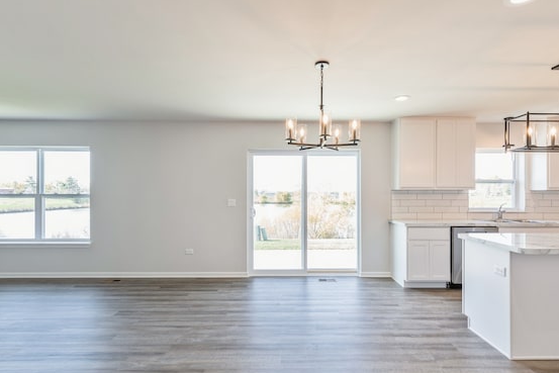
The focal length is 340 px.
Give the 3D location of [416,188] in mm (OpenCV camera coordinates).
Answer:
(2040, 31, 4922)

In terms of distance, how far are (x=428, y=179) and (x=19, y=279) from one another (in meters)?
6.26

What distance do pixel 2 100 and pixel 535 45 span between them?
548 cm

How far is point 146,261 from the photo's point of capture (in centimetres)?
526

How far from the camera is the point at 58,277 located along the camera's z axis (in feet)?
17.1

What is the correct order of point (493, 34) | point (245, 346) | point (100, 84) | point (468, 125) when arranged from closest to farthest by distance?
point (493, 34), point (245, 346), point (100, 84), point (468, 125)

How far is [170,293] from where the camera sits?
14.4 feet

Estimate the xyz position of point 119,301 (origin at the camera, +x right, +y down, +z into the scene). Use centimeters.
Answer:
(-192, 139, 407)

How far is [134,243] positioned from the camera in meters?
5.26

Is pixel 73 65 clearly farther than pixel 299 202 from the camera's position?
No

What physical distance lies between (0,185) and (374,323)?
19.2 feet

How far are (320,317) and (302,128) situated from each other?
6.44ft

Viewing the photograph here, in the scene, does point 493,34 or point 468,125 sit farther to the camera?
point 468,125

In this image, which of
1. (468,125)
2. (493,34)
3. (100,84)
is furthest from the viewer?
(468,125)

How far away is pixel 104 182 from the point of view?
5.27 m

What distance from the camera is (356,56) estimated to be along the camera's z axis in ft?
9.03

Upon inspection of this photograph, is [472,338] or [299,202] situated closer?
[472,338]

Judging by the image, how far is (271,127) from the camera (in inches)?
210

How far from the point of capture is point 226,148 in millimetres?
5316

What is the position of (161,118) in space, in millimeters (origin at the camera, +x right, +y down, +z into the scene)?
(-1757, -1006, 5108)

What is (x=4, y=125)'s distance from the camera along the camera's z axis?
17.3 ft

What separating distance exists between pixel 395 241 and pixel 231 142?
2.94 meters

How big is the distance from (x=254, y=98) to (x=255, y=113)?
2.48 ft
